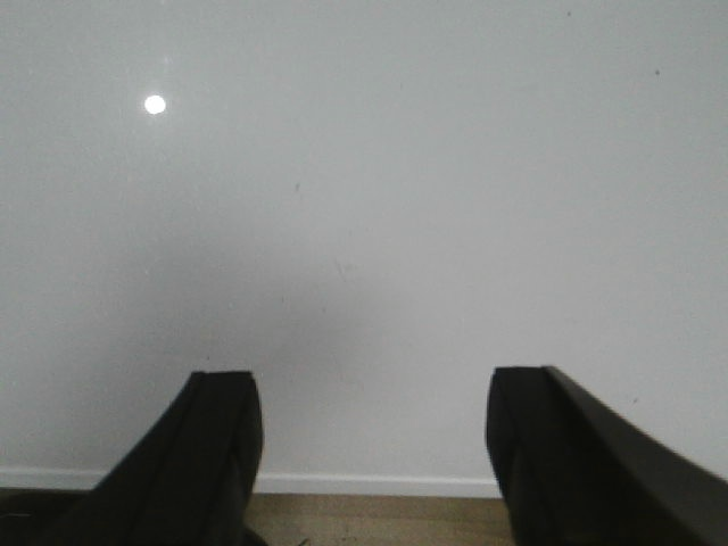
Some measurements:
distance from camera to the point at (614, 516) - 7.5cm
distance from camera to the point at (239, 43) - 38.2cm
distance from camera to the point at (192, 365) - 31.9cm
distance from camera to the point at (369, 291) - 34.3cm
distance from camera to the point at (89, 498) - 7.5cm
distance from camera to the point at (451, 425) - 32.5cm
